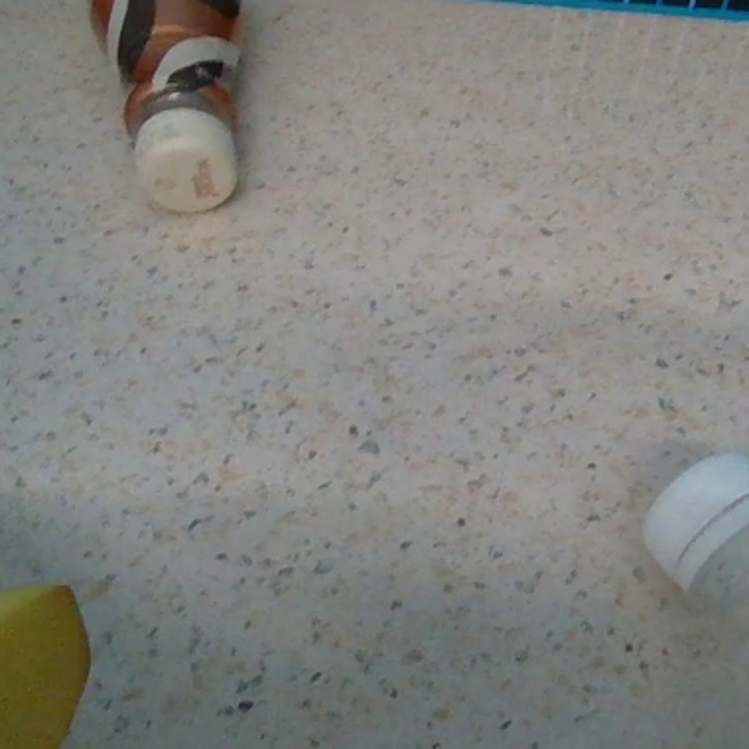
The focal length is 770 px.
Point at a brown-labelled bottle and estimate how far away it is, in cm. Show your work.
Position in the image: (166, 0)
Edges: (97, 42), (239, 35)
Span in the image = sqrt((239 - 97)**2 + (42 - 35)**2) = 142 px
Physical span ~ 5.1 cm
Depth = focal length * physical span / span in the image = 770 * 5.1 / 142 = 27.7 cm
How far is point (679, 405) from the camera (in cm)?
22.0
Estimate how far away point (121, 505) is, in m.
0.188
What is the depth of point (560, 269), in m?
0.257
